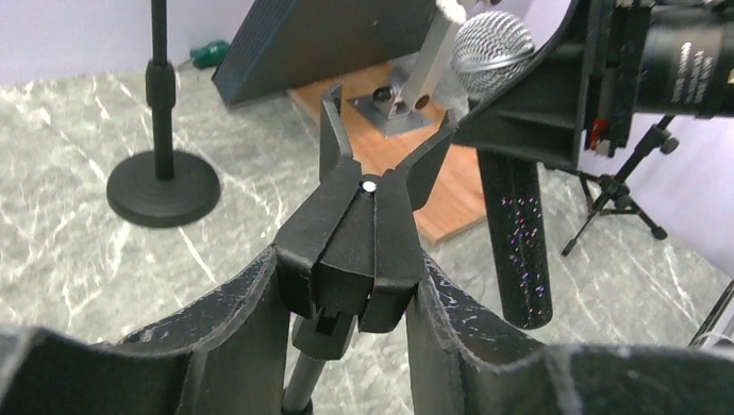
* **the microphone vs the surface at column 503, row 83 farther:** microphone
